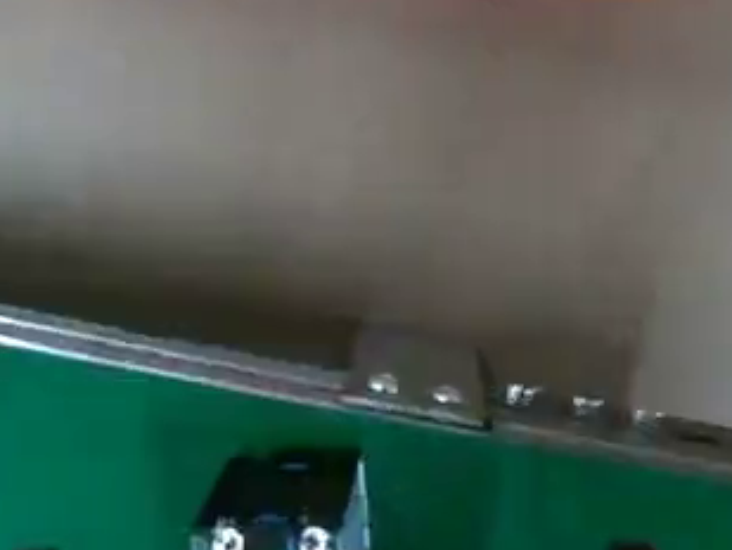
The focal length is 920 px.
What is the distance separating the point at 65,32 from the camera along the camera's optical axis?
10.34 inches

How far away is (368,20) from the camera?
25.5 centimetres

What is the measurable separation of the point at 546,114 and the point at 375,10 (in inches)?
2.21

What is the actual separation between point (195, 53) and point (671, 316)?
157mm

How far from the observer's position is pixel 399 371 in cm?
23.0

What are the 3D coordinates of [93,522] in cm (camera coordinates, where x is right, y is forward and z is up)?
(-6.4, 21.9, -5.8)

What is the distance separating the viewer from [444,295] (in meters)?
0.269

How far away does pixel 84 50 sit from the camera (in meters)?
0.263

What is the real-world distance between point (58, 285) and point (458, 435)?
138mm

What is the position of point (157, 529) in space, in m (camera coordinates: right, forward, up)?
(-0.048, 0.218, -0.059)

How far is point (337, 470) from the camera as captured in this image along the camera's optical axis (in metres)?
0.201

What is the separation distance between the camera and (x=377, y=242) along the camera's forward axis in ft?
0.877

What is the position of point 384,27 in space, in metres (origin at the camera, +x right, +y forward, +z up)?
(0.005, 0.255, 0.070)

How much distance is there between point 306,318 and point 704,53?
0.447 ft

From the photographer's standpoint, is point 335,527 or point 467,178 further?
point 467,178

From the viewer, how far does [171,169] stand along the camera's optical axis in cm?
26.8

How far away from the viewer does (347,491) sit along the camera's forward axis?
0.193m

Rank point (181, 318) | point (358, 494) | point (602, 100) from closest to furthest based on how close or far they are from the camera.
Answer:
point (358, 494) → point (602, 100) → point (181, 318)

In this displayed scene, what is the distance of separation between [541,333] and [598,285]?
0.071 ft

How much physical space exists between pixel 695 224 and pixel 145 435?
0.160 m

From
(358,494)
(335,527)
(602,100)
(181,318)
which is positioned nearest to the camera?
(335,527)

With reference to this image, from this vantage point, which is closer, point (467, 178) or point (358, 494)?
point (358, 494)

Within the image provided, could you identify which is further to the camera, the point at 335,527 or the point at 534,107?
the point at 534,107
